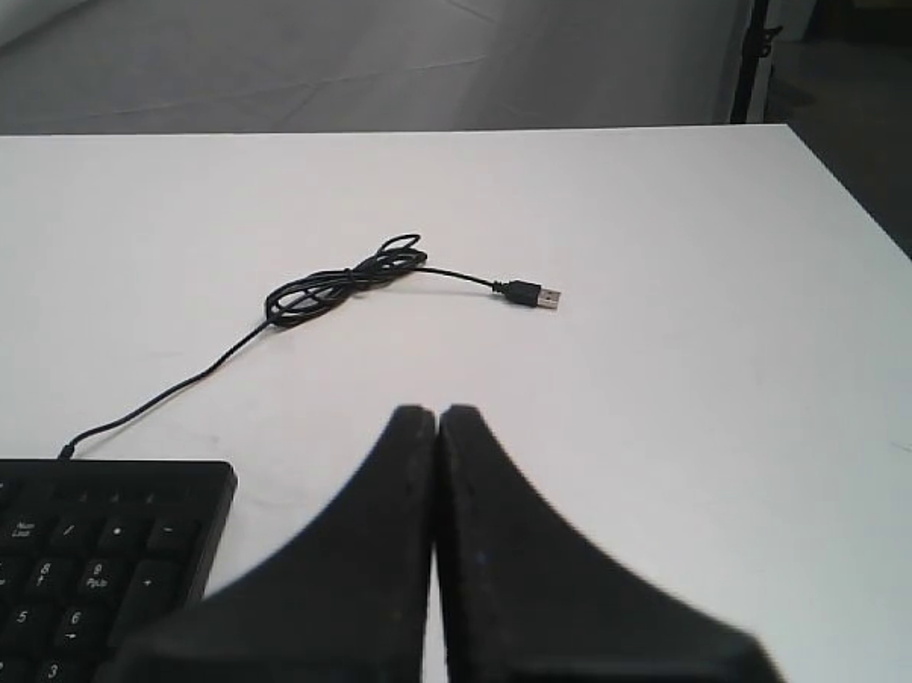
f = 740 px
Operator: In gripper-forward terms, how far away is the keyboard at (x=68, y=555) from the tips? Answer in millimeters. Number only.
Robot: 124
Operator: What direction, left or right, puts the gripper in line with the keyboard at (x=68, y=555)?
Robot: left
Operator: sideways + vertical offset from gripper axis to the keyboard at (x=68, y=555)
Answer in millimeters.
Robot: 130 left, then 112 down
